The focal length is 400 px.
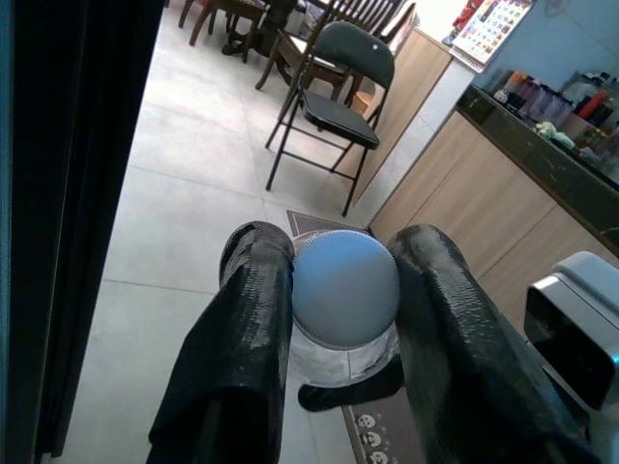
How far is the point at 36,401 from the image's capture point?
1.523 ft

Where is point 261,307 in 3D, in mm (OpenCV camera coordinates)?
(-9, 13, 68)

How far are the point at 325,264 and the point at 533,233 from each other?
1172 mm

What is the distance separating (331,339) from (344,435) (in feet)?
3.545

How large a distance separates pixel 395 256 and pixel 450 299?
0.030 metres

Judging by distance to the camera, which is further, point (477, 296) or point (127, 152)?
point (127, 152)

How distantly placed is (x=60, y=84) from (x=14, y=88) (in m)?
0.024

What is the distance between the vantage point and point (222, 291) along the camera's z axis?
76 mm

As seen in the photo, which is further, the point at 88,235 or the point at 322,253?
the point at 88,235

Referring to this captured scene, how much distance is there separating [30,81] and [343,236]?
240 mm

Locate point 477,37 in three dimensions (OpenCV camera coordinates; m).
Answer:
(0.558, -0.667, 1.336)

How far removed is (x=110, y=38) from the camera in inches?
10.18

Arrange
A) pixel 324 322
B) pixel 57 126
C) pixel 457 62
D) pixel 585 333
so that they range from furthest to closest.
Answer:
pixel 457 62 → pixel 57 126 → pixel 585 333 → pixel 324 322

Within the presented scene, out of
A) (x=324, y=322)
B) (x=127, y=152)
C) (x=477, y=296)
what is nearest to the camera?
(x=477, y=296)

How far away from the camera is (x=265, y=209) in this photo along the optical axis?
5.016 feet

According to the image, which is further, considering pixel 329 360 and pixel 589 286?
pixel 589 286

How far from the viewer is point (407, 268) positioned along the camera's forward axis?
0.290 ft

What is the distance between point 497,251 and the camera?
3.881 ft

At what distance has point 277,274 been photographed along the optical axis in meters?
0.082

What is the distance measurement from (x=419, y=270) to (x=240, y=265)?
0.125ft

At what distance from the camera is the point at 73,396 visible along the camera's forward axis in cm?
59.4

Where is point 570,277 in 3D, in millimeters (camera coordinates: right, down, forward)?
(100, 19, 151)

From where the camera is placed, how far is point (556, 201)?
3.450 feet
